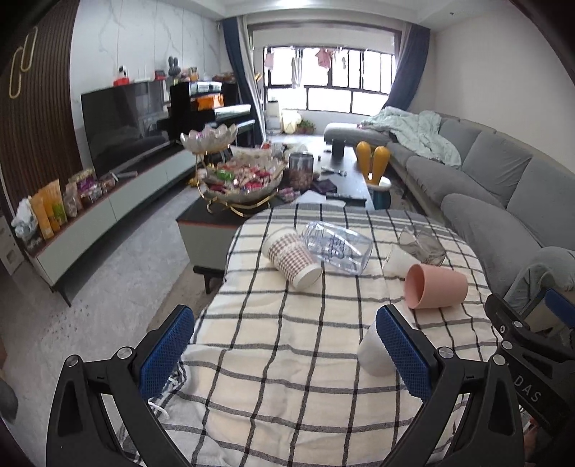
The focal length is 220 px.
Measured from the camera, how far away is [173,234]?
54.02 inches

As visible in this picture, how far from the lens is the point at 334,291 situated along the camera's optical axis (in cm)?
35.4

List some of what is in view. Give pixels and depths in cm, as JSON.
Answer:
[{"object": "cup", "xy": [373, 354], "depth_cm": 22.4}]

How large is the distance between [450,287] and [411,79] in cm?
346.0

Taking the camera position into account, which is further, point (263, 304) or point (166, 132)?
point (166, 132)

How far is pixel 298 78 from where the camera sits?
3380 millimetres

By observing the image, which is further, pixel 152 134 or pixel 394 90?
pixel 394 90

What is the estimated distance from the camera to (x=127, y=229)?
143.2cm

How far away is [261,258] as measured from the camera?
0.418 m

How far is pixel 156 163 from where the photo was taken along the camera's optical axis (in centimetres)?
154.3

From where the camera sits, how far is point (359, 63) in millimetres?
3064

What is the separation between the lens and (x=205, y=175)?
0.721m

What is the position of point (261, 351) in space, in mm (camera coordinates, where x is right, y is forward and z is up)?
(-31, 270, -144)

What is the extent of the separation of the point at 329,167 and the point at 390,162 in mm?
1381

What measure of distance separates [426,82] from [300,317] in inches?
145.77

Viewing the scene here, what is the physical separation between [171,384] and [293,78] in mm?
4642

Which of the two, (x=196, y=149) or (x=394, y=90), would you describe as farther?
(x=394, y=90)

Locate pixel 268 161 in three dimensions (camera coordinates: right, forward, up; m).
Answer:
(-0.061, 0.810, 0.317)
